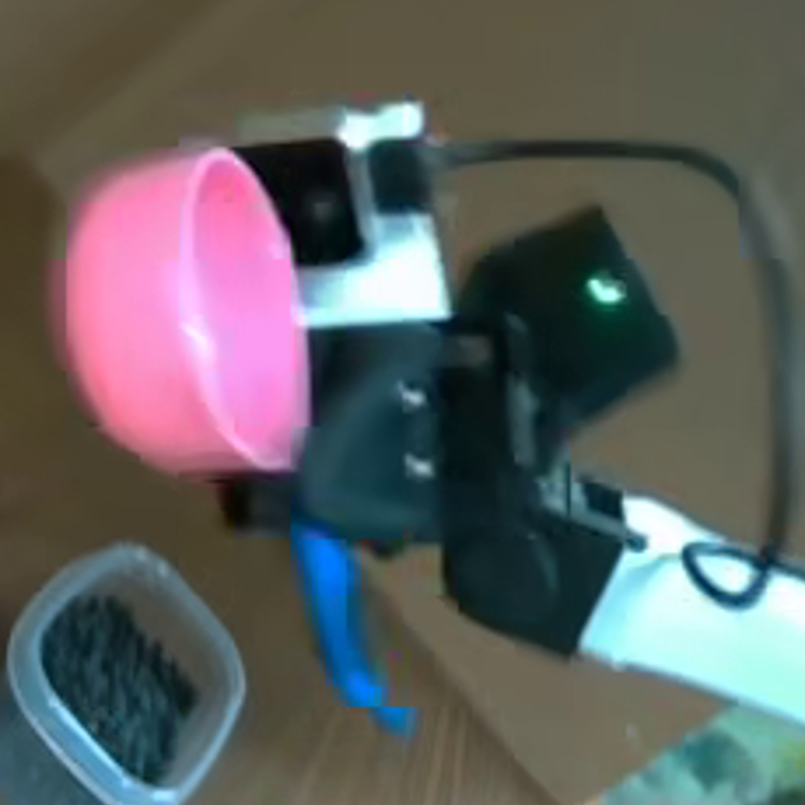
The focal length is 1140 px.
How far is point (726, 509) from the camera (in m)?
1.039
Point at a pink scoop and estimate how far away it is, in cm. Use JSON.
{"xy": [183, 313], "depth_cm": 23.9}
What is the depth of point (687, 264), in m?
0.975
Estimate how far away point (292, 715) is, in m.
0.813
